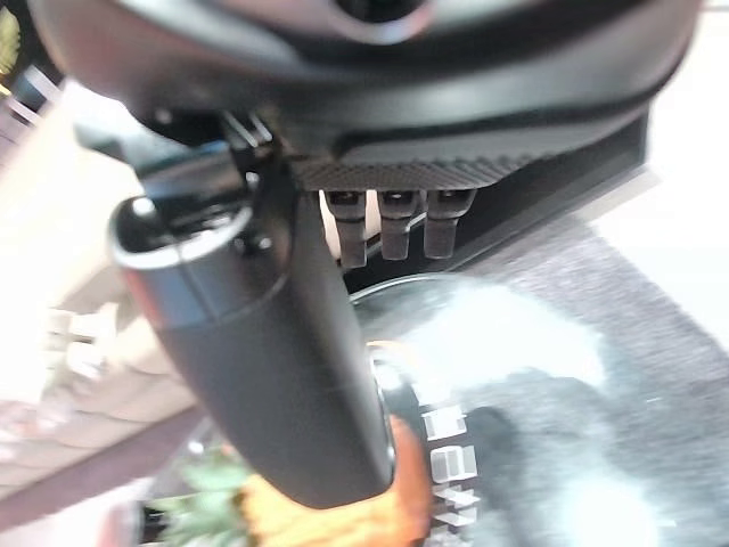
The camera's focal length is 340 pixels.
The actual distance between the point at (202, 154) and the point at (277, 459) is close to 6.6 centimeters.
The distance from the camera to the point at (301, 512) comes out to 21.8 centimeters.
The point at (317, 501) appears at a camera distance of 9.0 centimeters.
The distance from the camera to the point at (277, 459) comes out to 7.9 centimeters.
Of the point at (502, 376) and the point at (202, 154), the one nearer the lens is the point at (202, 154).
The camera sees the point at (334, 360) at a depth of 7.1 centimeters.
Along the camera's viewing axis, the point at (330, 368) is 7.0 centimeters out.
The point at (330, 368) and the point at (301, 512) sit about 19.8 centimeters from each other.
